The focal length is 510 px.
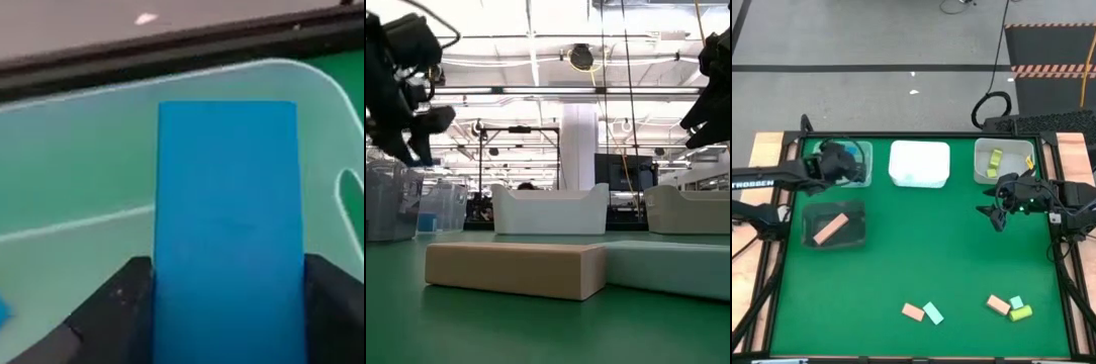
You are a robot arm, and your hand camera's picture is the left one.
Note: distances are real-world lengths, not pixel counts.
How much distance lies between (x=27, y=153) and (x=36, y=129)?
0.047ft

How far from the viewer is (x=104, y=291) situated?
0.09 meters

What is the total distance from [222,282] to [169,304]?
10mm

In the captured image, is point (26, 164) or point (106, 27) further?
point (106, 27)

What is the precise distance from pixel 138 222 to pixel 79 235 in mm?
28

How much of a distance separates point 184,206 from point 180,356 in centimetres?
2.7

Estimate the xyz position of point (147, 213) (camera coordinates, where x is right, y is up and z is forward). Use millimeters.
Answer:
(-17, -15, 245)

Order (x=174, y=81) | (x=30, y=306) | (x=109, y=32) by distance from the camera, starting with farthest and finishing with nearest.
(x=109, y=32), (x=30, y=306), (x=174, y=81)

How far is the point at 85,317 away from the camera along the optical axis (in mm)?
76

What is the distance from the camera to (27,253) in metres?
0.23

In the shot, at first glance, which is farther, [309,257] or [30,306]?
[30,306]

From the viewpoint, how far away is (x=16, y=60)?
268 millimetres

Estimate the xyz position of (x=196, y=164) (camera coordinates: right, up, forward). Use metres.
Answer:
(0.003, 0.003, 0.100)

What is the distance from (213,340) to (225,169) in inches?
1.27

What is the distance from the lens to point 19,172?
204 millimetres

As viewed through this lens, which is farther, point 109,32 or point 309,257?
point 109,32

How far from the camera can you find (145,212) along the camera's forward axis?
0.24 m

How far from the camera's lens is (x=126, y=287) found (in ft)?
0.29

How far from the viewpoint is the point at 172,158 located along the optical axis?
100 millimetres

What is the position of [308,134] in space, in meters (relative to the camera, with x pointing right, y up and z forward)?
(0.049, 0.018, 0.198)

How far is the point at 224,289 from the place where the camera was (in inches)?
3.62

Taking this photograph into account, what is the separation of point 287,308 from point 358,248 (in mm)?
101

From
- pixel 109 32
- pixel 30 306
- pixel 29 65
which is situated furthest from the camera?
pixel 109 32
